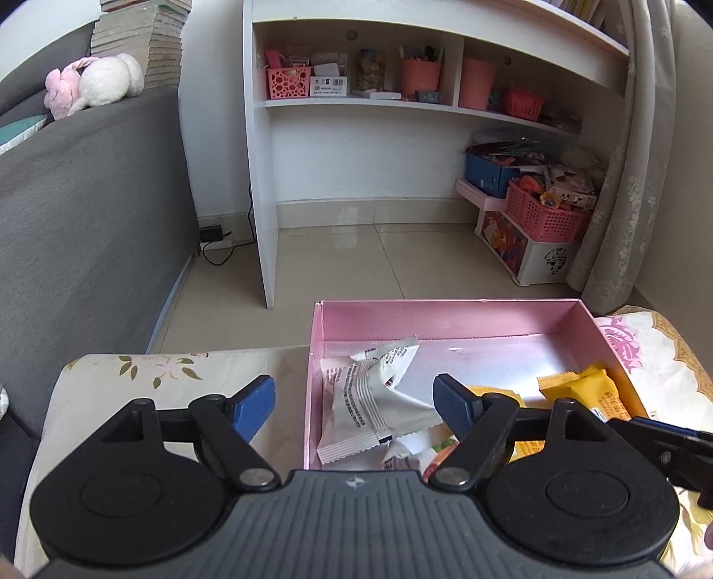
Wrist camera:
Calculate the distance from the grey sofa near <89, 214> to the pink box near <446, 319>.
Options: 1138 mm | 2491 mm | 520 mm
520 mm
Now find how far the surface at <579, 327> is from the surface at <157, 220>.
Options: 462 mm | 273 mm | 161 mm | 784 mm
784 mm
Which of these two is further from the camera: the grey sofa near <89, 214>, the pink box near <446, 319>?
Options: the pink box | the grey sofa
the grey sofa
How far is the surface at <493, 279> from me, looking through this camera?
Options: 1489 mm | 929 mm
929 mm
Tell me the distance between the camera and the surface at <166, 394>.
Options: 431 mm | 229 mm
229 mm
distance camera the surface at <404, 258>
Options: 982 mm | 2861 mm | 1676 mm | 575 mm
982 mm
